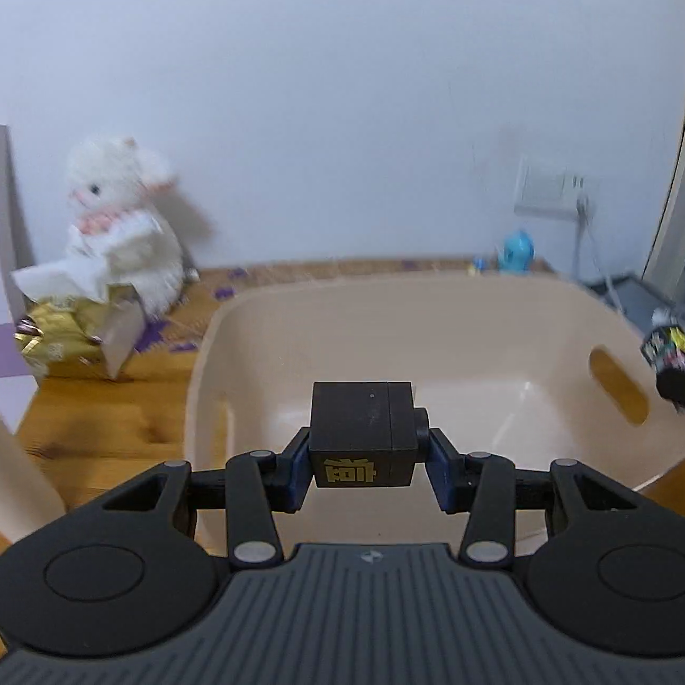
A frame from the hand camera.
Give your best guess for how wide the black cube is. [inches] -> around 1.6 inches
Find the real distance, not the image one, between the bin near (478, 335) and the gold packet near (56, 335). [inches] -> around 16.6 inches
Depth to the plush lamb, please. [inches] -> around 14.2 inches
Looking at this photo, what's the depth of the black cube in inches? -> around 5.2 inches
